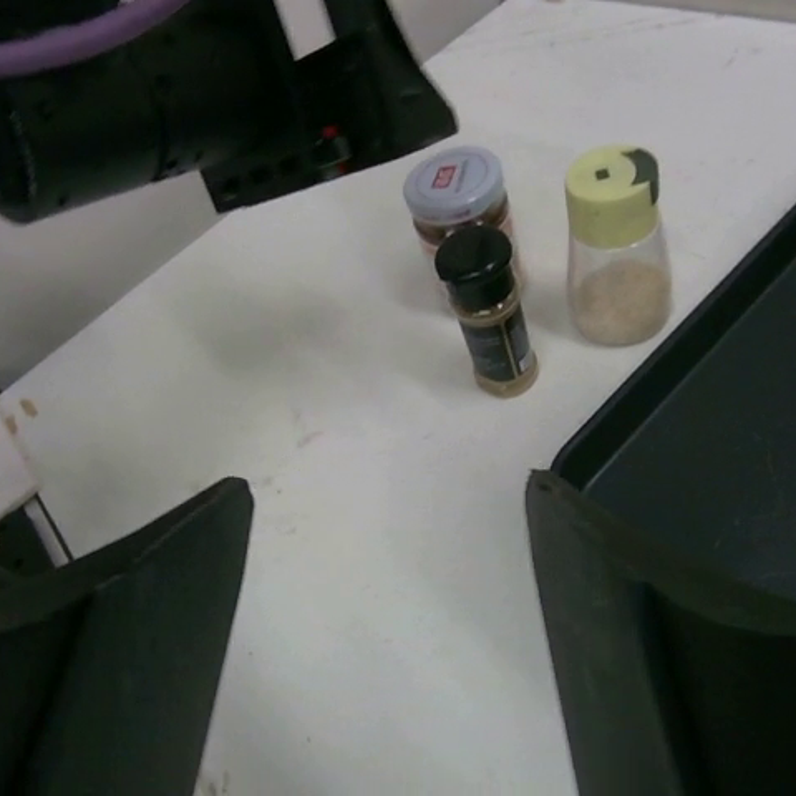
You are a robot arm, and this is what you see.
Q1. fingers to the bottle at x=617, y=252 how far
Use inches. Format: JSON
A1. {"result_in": 10.0}

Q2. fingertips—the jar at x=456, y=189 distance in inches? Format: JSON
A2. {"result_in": 11.1}

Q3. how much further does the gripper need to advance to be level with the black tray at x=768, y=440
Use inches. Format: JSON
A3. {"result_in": 4.8}

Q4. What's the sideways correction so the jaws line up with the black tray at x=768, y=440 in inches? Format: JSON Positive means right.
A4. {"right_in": 7.7}

